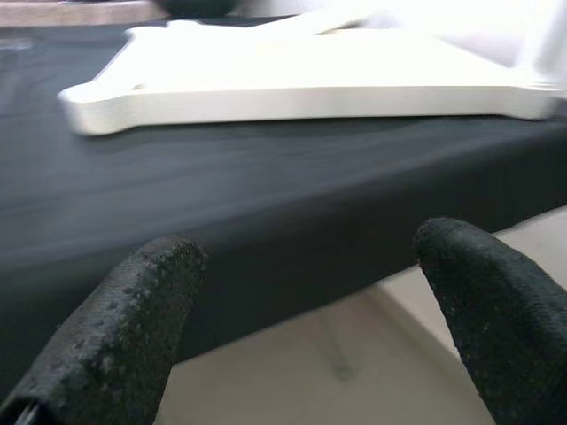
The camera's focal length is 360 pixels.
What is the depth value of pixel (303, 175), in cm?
approx. 29.1 centimetres
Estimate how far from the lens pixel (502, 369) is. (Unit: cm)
approx. 6.7 centimetres
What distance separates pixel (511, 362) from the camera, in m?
approx. 0.065 metres
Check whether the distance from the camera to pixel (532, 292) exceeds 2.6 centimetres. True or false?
true
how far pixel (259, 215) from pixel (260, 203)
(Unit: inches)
approx. 0.5 inches
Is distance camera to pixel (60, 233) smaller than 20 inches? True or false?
true
